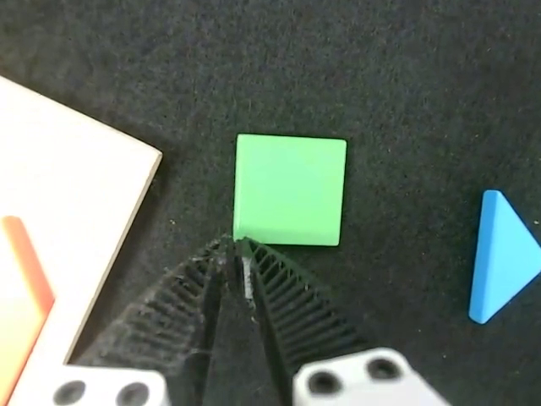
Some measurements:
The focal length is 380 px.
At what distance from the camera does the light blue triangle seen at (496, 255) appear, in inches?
around 5.4 in

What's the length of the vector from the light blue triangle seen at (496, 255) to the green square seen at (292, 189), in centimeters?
around 7.7 cm

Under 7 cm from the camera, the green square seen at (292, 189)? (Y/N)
N

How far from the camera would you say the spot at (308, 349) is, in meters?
around 0.084 m

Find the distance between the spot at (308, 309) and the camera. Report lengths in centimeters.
around 9.6 cm

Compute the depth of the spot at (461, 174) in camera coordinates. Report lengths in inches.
around 5.5 in

